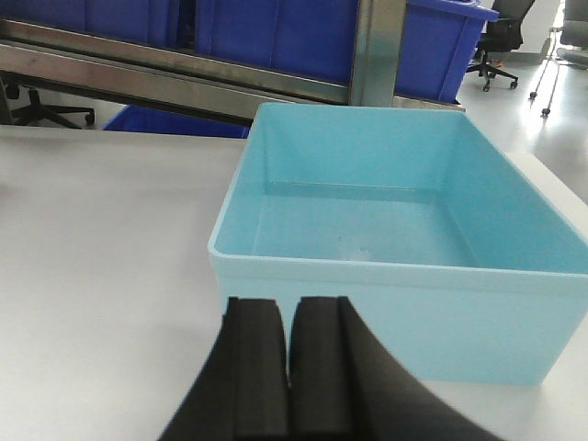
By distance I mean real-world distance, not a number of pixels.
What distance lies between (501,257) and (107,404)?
0.320 m

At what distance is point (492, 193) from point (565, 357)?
146 mm

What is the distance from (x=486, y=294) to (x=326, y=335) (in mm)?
202

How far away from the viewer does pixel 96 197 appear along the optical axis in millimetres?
525

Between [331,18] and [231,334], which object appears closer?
[231,334]

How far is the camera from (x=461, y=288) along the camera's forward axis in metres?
0.264

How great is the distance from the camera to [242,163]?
373 mm

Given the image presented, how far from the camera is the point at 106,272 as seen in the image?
40.0 centimetres

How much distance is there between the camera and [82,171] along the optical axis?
0.592 metres

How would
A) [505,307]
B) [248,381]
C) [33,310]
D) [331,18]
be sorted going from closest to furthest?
[248,381] → [505,307] → [33,310] → [331,18]

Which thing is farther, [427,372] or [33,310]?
[33,310]

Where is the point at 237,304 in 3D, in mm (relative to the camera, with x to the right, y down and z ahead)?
(-13, 23, 104)

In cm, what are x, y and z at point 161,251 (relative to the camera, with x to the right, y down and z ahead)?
(-12.7, 4.4, 43.2)

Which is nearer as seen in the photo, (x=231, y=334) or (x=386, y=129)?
(x=231, y=334)

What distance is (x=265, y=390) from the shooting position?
79mm

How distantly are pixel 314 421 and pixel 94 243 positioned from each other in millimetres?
415

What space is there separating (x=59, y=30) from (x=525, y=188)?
0.651 meters

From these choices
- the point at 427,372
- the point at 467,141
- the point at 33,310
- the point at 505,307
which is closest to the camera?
the point at 505,307

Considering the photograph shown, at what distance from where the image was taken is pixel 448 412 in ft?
0.226

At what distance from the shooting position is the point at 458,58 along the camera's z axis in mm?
610

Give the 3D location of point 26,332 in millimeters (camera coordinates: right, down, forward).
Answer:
(-197, 93, 334)

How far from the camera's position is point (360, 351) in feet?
0.286

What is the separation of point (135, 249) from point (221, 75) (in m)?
0.331
